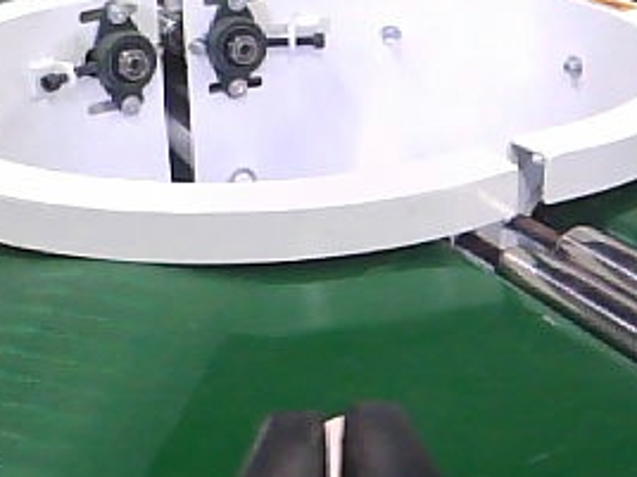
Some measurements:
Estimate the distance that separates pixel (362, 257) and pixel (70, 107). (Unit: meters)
My estimate is 0.493 meters.
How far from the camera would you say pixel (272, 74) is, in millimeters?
I'd estimate 1168 millimeters.
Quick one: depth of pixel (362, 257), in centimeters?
66.1 centimeters.
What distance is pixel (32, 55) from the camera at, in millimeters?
It's about 1026 millimeters away.
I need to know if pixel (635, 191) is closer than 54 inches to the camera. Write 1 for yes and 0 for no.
1
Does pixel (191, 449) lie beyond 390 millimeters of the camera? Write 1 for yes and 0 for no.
1
